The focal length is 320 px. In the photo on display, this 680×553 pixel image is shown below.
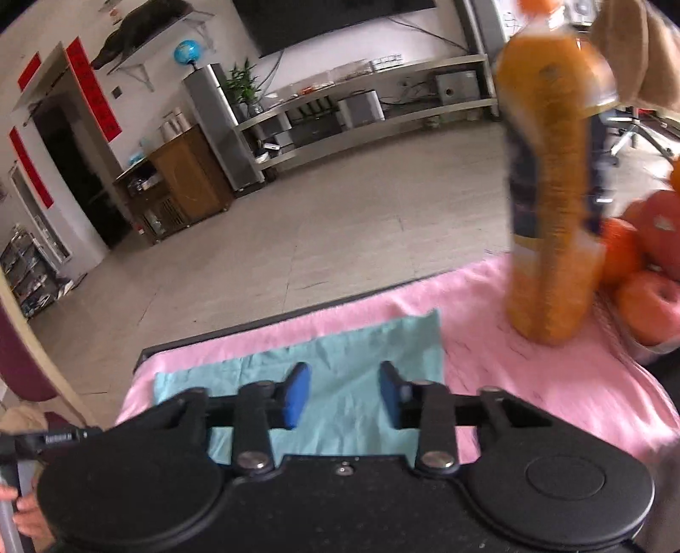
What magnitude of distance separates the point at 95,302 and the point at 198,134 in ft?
5.068

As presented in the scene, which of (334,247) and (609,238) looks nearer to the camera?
(609,238)

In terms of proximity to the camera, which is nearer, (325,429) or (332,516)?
(332,516)

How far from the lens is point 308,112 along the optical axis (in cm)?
188.3

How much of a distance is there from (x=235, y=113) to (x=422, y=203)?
144.6cm

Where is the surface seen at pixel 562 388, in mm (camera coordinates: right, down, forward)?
(195, 86, 228)

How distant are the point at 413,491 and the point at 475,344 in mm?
276

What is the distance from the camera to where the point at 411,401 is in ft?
0.313

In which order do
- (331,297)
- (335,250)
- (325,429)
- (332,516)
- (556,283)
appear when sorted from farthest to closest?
1. (335,250)
2. (331,297)
3. (325,429)
4. (556,283)
5. (332,516)

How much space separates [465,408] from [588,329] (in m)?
0.266

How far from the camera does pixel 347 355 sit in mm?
341

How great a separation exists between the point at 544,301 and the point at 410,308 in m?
0.160

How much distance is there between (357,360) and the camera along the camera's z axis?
0.332m

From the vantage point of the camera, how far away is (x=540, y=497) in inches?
1.60

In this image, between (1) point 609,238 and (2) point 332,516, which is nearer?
(2) point 332,516

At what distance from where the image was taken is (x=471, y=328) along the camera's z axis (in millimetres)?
313

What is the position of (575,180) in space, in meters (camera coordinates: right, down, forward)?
(0.143, -0.071, 0.150)

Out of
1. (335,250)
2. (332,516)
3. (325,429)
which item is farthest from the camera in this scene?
(335,250)

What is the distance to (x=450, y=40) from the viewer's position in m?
1.524

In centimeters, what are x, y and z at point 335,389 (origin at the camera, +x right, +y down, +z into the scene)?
(-1.1, 9.8, 31.4)

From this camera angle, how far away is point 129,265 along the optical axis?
85.32 inches

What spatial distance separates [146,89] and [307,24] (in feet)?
4.260

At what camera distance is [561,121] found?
0.131 metres
